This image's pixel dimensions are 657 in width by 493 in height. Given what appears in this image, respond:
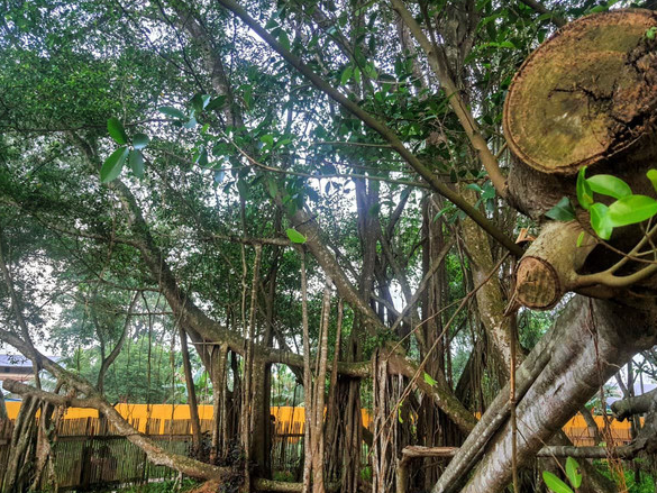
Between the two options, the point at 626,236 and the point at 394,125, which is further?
the point at 394,125

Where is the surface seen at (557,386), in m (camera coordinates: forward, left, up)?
(1.59, -0.74, -0.45)

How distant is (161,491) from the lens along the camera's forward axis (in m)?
6.32

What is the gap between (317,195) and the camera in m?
1.97

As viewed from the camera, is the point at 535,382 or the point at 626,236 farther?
the point at 535,382

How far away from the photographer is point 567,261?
35.5 inches

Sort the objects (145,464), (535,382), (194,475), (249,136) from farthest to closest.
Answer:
1. (145,464)
2. (194,475)
3. (249,136)
4. (535,382)

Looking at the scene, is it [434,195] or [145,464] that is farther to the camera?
[145,464]

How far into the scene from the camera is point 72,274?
24.0ft

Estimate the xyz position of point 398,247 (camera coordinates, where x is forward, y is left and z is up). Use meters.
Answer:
(6.77, -0.95, -0.02)

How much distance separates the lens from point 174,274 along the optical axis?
643cm

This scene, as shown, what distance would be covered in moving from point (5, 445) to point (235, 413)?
2802mm

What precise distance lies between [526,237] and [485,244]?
235 centimetres

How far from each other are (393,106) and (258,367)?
423 cm

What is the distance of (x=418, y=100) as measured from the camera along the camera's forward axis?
2598mm

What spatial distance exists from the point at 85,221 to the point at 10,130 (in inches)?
49.6

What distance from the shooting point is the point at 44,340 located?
8.31 m

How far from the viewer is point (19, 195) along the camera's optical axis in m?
5.63

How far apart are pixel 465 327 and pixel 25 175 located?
5.88 meters

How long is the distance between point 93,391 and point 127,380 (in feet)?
26.1

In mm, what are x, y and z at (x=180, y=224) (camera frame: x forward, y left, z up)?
(5991, 1785, 270)

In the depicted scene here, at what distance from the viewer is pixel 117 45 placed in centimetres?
547

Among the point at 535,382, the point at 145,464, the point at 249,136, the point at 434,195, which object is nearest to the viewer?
the point at 535,382
